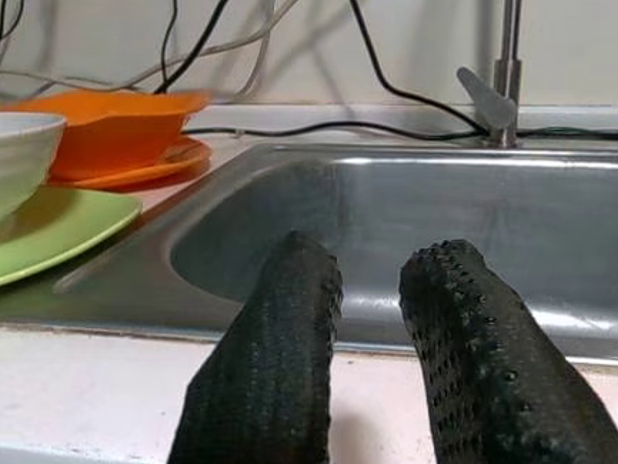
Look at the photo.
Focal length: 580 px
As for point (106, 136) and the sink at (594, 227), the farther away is the sink at (594, 227).
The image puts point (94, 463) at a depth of 17.0cm.
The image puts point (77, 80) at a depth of 73.0cm.
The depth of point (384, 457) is 15.8cm.
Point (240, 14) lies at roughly 67.3cm from the camera.
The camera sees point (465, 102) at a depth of 65.8cm.
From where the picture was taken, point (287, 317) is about 7.5cm away.
